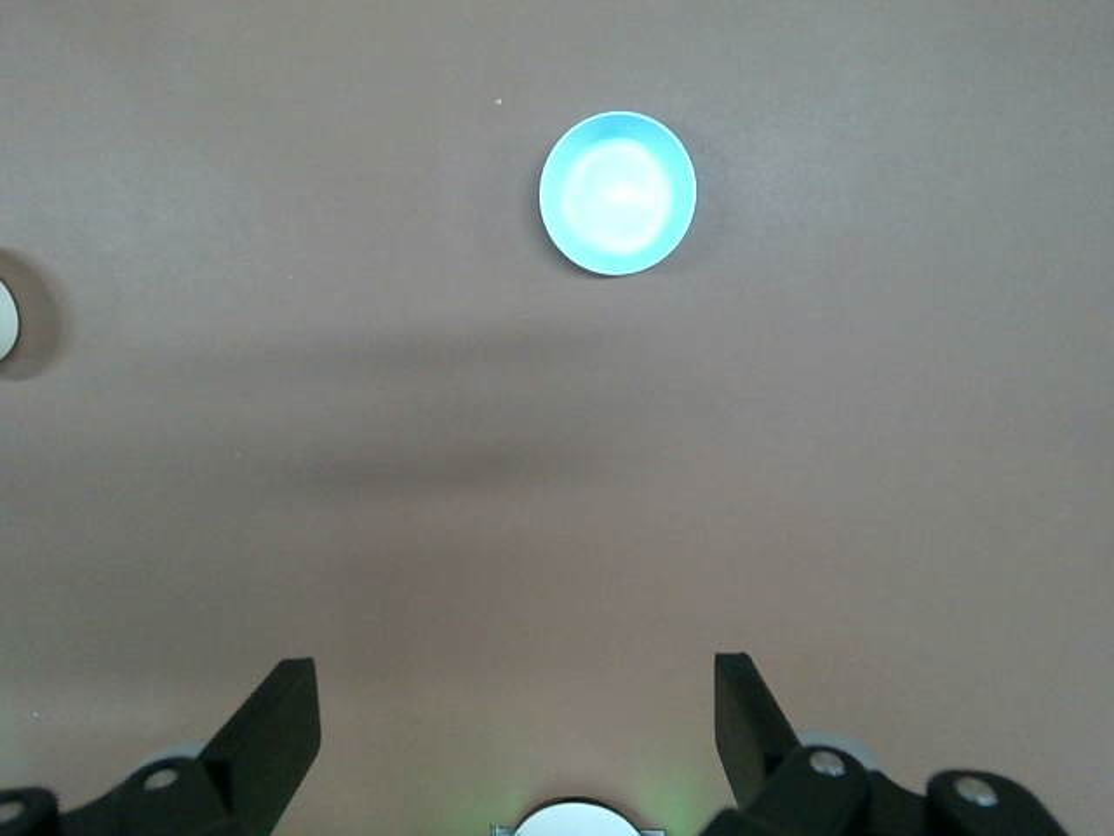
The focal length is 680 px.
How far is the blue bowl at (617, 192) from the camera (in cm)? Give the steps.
Real size ≈ 12.6 cm
Edges: (617, 112), (617, 274)
Size in the image = 274 - 112 = 162 px
Distance = focal length · real size / size in the image = 680 · 12.6 / 162 = 52.9 cm
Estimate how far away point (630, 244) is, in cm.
56.4
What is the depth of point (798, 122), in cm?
54.0
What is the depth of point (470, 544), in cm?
63.4
